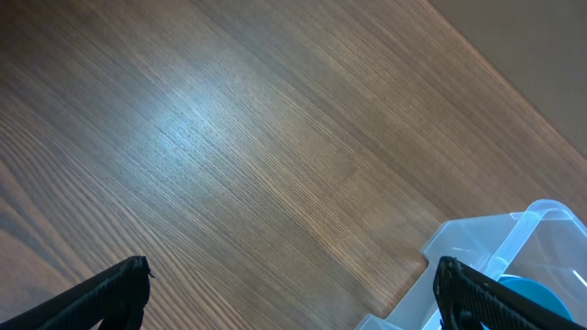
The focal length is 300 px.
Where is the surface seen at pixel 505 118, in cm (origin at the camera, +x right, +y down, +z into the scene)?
(31.7, -7.1, 44.2)

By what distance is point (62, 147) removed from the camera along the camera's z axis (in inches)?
12.79

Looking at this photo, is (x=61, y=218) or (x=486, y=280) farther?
(x=61, y=218)

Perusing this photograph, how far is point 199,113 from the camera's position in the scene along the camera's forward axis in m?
0.36

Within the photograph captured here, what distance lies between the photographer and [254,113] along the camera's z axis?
37.2 centimetres

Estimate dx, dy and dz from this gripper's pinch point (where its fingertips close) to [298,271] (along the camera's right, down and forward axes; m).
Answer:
(0.006, 0.091, 0.256)

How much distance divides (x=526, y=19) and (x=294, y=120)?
0.43m

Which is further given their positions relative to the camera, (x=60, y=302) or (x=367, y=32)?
(x=367, y=32)

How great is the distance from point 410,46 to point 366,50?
7.1cm

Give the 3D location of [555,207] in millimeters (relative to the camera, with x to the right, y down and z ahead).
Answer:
(239, 38, 270)

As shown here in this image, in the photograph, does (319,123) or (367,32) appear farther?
(367,32)

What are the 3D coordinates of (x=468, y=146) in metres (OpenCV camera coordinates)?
(0.248, -0.028, 0.422)

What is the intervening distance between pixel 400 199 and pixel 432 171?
0.207 ft

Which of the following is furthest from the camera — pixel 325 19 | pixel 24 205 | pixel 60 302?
pixel 325 19

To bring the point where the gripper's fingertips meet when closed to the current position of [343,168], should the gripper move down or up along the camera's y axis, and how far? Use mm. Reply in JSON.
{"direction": "up", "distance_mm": 31}

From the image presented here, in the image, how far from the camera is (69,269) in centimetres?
30.8

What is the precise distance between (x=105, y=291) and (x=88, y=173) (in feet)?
1.02

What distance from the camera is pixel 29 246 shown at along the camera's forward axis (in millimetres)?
305

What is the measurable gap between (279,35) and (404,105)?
0.20 m

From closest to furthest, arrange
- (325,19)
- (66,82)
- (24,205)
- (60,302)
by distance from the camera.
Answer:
(60,302) → (24,205) → (66,82) → (325,19)

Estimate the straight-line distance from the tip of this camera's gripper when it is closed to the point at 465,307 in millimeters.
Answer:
50

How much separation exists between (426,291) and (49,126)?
0.47 metres

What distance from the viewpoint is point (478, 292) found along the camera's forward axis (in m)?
0.07

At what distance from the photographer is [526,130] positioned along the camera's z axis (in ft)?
1.46

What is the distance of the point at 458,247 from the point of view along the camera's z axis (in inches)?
13.53

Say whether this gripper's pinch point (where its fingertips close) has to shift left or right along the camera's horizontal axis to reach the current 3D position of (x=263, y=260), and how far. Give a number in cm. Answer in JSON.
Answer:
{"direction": "left", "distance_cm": 3.5}

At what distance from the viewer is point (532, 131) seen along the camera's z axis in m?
0.45
